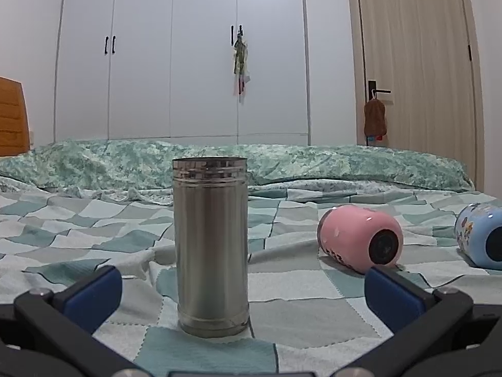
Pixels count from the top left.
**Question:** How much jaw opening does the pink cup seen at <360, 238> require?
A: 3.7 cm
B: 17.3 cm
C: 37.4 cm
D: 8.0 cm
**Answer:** D: 8.0 cm

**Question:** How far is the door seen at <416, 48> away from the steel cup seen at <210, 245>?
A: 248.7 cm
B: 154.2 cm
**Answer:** A: 248.7 cm

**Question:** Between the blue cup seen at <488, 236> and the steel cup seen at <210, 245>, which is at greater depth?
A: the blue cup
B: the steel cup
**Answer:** A: the blue cup

